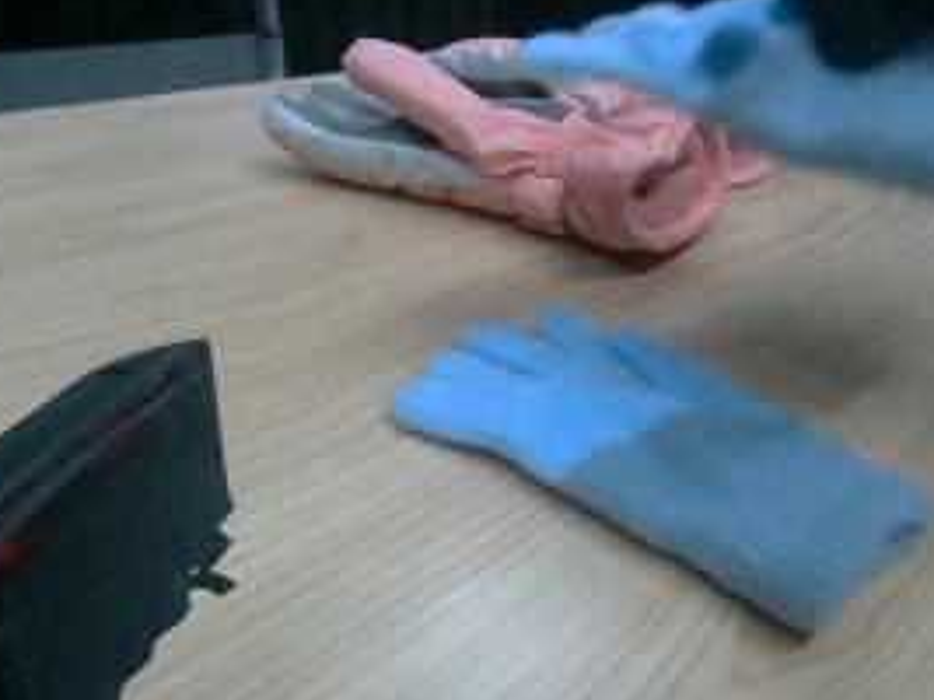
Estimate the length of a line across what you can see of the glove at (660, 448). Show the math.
Actual size: about 12.9 cm
Endpoints: (458, 346), (888, 565)
Size in the image = sqrt((888 - 458)^2 + (565 - 346)^2) = 483 px
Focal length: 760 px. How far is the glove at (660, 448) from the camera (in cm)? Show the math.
Distance = focal length * actual size / size in the image = 760 * 12.9 / 483 = 20.3 cm
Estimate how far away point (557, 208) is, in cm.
30.3
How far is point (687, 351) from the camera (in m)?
0.254
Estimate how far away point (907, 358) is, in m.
0.259
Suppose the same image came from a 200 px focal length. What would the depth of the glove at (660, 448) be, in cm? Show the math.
Distance = focal length * actual size / size in the image = 200 * 12.9 / 483 = 5.3 cm
